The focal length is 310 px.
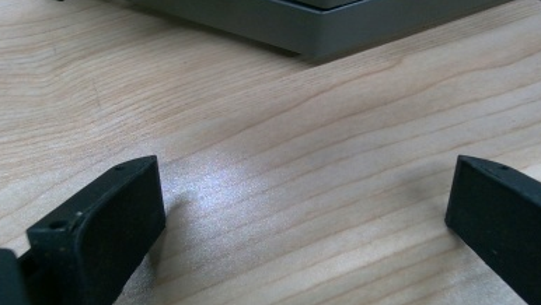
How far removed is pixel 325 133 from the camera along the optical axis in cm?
11.4

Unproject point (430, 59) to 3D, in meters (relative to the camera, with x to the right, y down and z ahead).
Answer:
(0.070, -0.041, 0.131)

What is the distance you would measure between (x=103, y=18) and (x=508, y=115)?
18.4cm

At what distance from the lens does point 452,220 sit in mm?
92

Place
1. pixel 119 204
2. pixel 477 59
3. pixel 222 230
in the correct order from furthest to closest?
pixel 477 59, pixel 222 230, pixel 119 204

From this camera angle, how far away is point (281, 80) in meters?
0.127

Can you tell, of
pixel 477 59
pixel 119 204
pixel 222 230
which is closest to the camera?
pixel 119 204

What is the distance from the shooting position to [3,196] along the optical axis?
10.5 cm

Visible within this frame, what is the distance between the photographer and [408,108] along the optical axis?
0.389 feet

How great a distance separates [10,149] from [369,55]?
148 millimetres

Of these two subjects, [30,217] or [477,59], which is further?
[477,59]

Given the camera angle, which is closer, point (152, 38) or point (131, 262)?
point (131, 262)

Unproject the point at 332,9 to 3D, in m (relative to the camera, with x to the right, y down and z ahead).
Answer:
(0.022, -0.051, 0.107)

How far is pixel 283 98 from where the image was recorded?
122 millimetres

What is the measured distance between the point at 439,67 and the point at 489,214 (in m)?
0.080

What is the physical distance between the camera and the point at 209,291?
8.9 cm

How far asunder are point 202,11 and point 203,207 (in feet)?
0.269

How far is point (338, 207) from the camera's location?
0.328 ft

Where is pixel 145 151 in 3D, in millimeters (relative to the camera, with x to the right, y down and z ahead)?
(-46, 0, 112)

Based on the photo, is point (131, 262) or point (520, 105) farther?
point (520, 105)

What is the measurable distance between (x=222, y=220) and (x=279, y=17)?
7.7cm

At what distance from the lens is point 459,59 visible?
0.131 metres

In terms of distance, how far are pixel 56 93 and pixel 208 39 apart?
6.7cm
